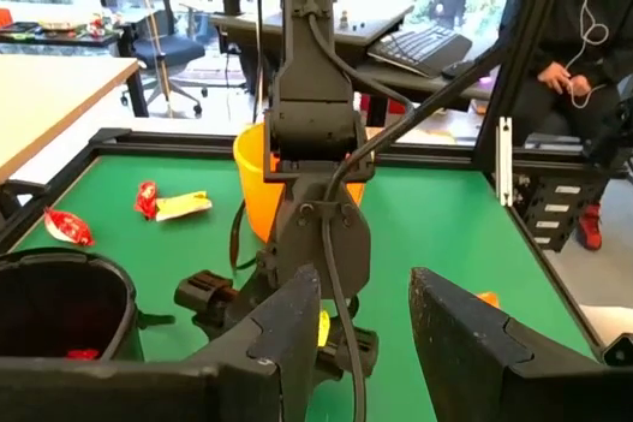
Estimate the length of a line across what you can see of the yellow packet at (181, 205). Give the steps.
Actual size ~ 7.4 cm
Edges: (158, 210), (209, 200)
Size in pixels = sqrt((209 - 158)**2 + (210 - 200)**2) = 52 px
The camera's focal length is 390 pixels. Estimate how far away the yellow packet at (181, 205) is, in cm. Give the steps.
Depth = focal length * actual size / size in pixels = 390 * 7.4 / 52 = 55.5 cm
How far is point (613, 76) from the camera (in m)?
1.64
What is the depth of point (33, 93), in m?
0.88
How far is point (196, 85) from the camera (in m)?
3.25
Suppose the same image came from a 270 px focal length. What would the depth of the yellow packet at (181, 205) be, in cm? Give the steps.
Depth = focal length * actual size / size in pixels = 270 * 7.4 / 52 = 38.4 cm
